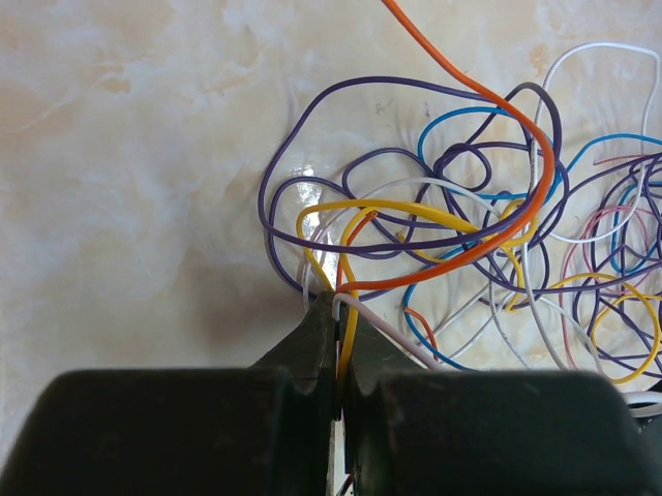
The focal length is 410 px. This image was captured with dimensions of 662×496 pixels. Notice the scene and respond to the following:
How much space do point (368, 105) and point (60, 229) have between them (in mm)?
111

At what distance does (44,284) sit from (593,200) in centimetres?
24.9

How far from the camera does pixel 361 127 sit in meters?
0.154

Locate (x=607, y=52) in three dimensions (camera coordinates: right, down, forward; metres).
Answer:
(0.146, -0.106, 0.216)

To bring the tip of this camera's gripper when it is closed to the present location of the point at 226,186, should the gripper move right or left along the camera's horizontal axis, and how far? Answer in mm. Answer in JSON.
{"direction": "left", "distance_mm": 37}

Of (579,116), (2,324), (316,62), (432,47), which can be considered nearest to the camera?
(2,324)

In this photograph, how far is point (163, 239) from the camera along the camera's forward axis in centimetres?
12.6

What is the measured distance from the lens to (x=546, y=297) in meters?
0.207

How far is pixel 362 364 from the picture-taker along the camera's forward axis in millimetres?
81

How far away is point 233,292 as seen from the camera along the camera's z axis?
13.7 centimetres

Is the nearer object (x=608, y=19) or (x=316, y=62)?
(x=316, y=62)

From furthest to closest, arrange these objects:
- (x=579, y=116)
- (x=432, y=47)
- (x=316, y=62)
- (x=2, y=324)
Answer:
1. (x=579, y=116)
2. (x=432, y=47)
3. (x=316, y=62)
4. (x=2, y=324)

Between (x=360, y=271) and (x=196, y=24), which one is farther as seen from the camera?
(x=360, y=271)

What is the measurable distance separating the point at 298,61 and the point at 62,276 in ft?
0.335

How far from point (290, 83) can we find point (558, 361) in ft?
0.595

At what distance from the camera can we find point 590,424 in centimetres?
3.1

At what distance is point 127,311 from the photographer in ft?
0.405

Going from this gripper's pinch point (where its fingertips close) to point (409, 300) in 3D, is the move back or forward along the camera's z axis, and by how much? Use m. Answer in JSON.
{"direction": "forward", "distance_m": 0.018}

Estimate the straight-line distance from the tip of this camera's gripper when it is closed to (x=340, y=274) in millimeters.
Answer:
10

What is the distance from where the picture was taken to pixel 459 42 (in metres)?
0.172

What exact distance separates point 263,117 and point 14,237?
8.1 cm

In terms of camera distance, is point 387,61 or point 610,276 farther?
point 610,276

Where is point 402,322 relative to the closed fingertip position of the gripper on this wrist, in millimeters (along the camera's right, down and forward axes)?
(27, 12, 20)

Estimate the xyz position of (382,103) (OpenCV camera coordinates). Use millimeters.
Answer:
(18, -56, 157)

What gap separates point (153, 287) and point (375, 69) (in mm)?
113

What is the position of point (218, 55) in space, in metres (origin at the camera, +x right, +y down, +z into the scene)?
(-0.038, -0.063, 0.130)

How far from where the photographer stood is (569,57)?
20.2 cm
